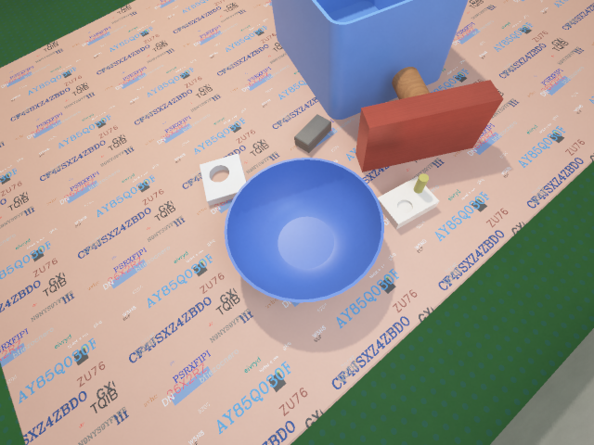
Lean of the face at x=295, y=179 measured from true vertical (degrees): 31°
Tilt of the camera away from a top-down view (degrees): 26°
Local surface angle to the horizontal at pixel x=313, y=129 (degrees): 0°
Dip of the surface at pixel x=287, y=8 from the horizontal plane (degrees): 90°
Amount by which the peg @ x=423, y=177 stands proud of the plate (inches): 1.1 inches
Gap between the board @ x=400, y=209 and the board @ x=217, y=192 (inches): 6.7 inches
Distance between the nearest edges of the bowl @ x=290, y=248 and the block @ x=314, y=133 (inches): 2.4 inches
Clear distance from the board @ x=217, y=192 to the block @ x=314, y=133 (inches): 3.3 inches
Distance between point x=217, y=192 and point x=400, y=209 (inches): 9.5 inches
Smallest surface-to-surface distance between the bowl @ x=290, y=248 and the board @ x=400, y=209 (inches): 1.3 inches
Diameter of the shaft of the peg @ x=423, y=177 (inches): 0.5 inches
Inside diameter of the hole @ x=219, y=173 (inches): 1.1 inches
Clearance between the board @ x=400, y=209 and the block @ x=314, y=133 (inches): 4.8 inches
